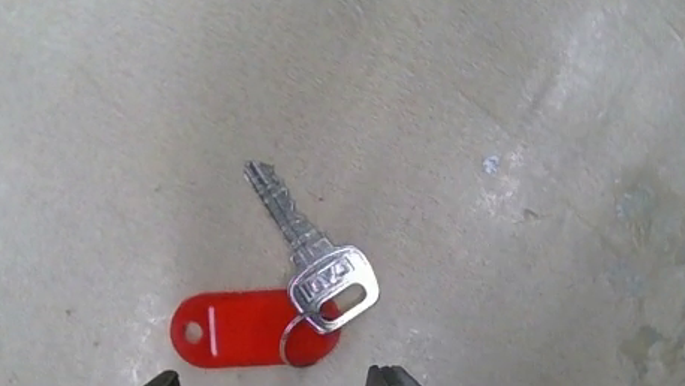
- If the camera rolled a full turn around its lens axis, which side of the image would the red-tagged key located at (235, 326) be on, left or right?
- left
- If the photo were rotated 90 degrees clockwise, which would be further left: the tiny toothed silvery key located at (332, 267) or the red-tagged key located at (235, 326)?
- the red-tagged key
